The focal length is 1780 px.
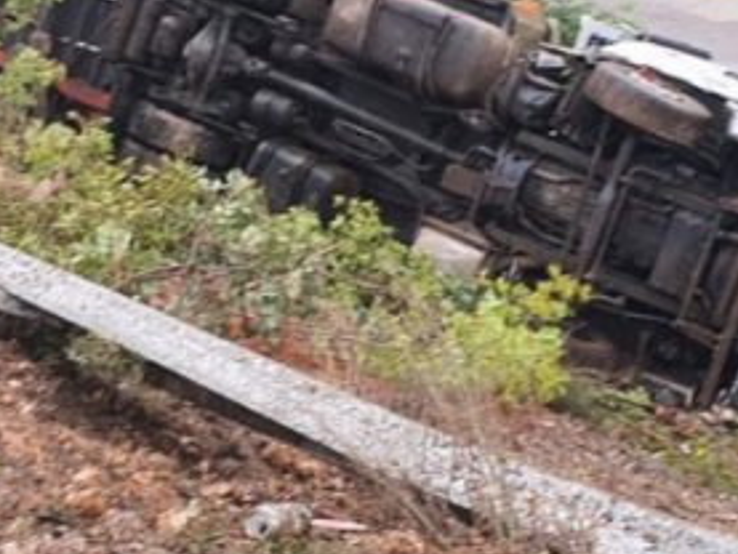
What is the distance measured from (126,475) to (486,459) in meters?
0.99

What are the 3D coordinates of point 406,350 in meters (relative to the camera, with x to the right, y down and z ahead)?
(0.13, 0.25, 6.24)

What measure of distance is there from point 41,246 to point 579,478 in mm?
2174

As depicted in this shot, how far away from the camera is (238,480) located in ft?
16.2

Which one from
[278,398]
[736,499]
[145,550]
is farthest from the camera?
[736,499]

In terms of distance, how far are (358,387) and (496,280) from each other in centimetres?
315

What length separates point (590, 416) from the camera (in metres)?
8.04

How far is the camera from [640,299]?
30.5 ft

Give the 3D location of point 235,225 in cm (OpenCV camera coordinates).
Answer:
(-54, -21, 722)

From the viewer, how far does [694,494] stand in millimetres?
6491

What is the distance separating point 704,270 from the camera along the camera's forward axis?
9.14 m

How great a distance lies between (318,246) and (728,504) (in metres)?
1.95

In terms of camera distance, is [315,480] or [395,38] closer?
[315,480]

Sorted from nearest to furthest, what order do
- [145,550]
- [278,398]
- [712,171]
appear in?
[145,550] → [278,398] → [712,171]

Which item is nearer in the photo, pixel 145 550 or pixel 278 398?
pixel 145 550

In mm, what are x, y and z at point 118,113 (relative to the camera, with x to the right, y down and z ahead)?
(-1534, -1002, 10814)

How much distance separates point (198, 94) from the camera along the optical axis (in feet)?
33.8

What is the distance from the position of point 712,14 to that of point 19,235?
10.8m

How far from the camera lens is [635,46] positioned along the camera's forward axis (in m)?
9.65

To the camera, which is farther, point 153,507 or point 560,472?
point 560,472

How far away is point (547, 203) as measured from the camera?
945cm

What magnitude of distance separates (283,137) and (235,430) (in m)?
5.13

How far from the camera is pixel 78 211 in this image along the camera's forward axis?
683 cm
